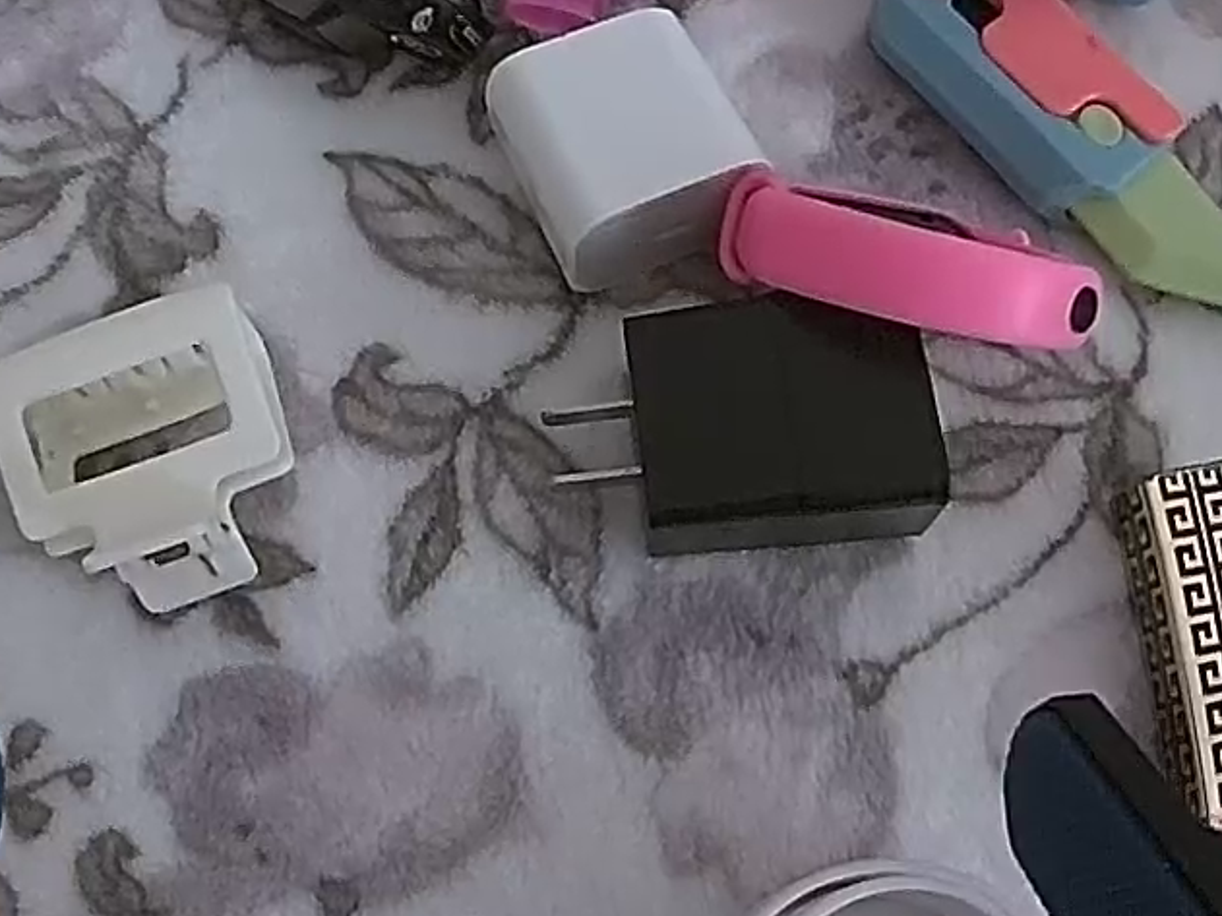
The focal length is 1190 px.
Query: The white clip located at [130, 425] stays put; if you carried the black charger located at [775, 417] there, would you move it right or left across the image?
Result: left
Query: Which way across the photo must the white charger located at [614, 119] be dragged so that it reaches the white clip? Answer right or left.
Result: left
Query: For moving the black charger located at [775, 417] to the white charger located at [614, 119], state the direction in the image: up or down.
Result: up
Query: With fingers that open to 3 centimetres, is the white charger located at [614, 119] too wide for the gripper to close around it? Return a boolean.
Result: True
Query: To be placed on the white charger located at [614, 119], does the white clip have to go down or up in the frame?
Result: up
